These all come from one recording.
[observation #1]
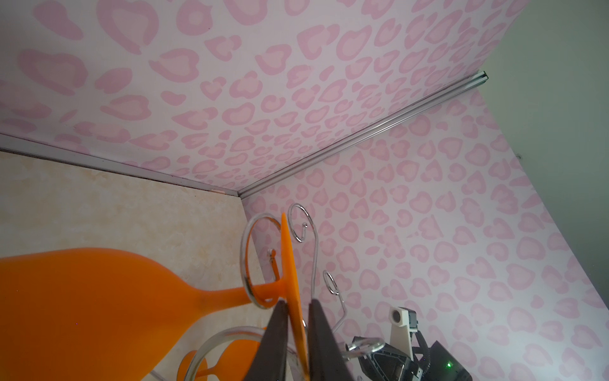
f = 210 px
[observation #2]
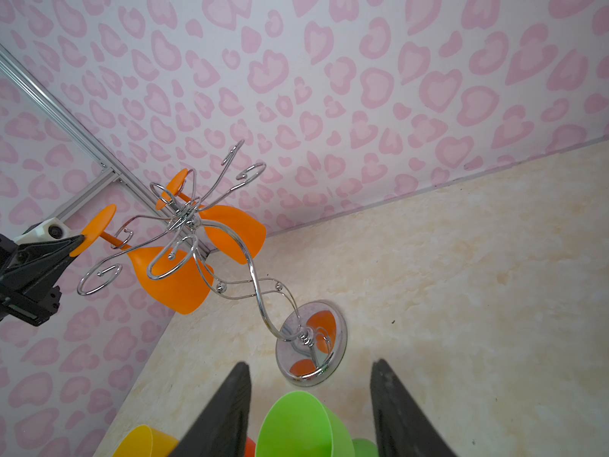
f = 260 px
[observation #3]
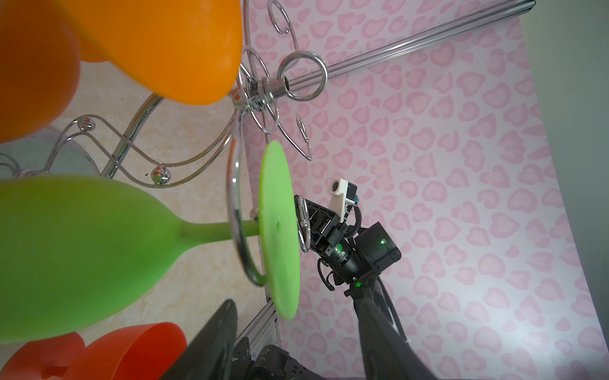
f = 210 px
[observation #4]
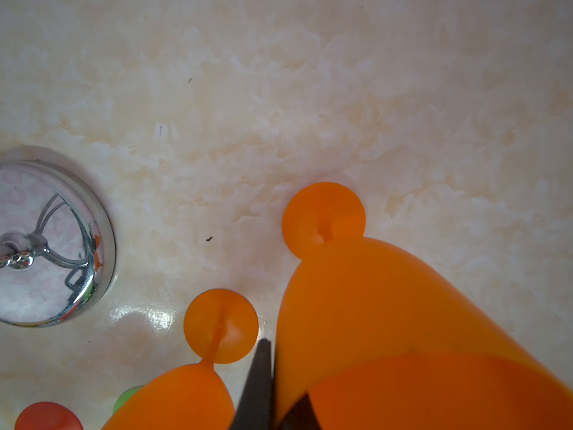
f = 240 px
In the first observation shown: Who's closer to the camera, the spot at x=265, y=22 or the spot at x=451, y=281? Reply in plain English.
The closer one is the spot at x=265, y=22.
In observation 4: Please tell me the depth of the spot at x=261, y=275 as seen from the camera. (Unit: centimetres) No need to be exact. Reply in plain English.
23 centimeters from the camera.
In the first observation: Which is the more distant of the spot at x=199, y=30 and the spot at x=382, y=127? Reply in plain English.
The spot at x=382, y=127.
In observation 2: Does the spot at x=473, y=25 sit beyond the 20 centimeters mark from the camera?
yes
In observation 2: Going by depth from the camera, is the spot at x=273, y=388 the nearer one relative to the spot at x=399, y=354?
no
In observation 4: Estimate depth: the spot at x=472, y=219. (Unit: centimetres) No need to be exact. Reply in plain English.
Approximately 24 centimeters.
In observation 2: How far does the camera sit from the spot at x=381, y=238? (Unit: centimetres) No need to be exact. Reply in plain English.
57 centimeters.
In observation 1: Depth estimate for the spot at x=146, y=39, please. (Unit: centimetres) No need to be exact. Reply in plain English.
About 27 centimeters from the camera.
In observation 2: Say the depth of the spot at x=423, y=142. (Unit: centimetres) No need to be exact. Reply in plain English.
Around 56 centimeters.
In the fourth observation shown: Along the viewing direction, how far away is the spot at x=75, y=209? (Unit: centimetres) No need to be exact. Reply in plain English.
Estimated at 20 centimeters.
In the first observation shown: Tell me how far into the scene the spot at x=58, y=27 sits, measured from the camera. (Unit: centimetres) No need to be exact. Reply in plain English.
Estimated at 23 centimeters.
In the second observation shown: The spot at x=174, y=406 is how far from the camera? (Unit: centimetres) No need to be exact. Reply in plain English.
Roughly 56 centimeters.
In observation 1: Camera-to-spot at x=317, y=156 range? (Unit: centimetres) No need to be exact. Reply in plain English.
Maybe 83 centimeters.
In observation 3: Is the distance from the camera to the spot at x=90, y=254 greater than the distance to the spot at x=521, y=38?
no
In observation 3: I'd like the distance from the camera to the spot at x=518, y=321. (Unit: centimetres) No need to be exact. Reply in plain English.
Its depth is about 62 centimeters.
